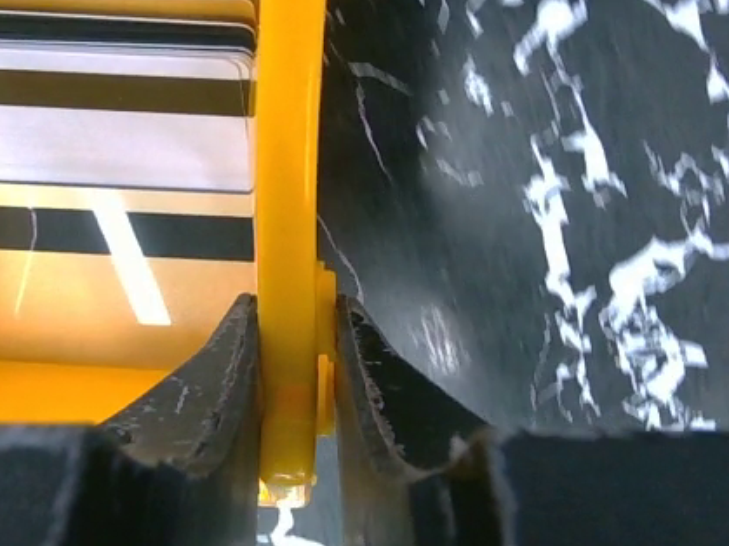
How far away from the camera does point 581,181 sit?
0.196 metres

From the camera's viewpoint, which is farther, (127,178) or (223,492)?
(127,178)

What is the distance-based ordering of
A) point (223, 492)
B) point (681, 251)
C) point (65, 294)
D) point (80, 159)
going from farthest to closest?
point (681, 251) → point (65, 294) → point (80, 159) → point (223, 492)

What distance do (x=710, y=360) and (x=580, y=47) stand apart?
105mm

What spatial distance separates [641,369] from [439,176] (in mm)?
89

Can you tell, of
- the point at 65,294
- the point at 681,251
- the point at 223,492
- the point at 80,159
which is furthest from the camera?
the point at 681,251

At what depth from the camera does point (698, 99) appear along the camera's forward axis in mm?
189

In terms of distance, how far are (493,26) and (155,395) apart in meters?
0.136

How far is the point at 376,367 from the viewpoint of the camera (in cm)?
10.4

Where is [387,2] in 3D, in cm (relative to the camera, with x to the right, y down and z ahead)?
(0.6, -7.2, 17.8)

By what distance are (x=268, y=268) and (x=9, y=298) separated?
0.104m

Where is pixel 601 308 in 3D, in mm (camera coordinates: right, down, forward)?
(70, 10, 211)

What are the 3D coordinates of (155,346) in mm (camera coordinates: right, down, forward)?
(-59, 21, 191)

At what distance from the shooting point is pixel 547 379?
219 millimetres

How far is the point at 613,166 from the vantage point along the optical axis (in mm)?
195

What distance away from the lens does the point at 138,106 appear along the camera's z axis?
147 millimetres

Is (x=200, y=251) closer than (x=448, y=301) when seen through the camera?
Yes

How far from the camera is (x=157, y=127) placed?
0.152m

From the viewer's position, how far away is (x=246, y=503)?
93mm

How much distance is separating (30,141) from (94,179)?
0.019 m

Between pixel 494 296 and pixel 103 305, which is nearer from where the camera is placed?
pixel 103 305

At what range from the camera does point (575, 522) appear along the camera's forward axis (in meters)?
0.034

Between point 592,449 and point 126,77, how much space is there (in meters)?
0.130
